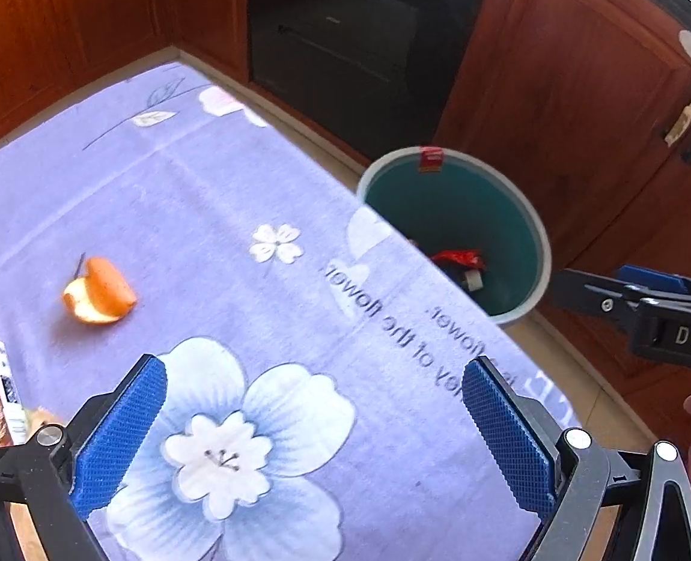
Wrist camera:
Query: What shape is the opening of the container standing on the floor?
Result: Its opening is round.
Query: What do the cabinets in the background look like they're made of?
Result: They appear to be made of reddish-brown wood.
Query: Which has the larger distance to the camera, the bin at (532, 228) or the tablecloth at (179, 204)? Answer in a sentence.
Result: The bin is the more distant one.
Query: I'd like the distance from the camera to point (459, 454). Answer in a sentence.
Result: I'd say 8.5 in.
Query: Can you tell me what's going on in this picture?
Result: A gripper with blue textured pads hovers over a table with a purple floral cloth holding a small orange object, with an open bin on the floor beside it and wooden cabinets behind.
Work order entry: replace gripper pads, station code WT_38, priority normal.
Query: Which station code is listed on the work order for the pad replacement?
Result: WT_38
